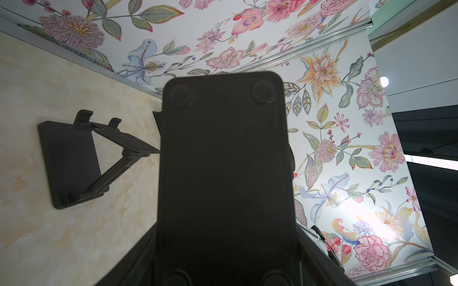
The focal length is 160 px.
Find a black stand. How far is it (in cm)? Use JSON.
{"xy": [77, 182], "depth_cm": 23.5}
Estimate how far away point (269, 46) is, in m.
0.618
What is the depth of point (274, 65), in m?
0.749
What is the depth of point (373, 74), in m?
0.722
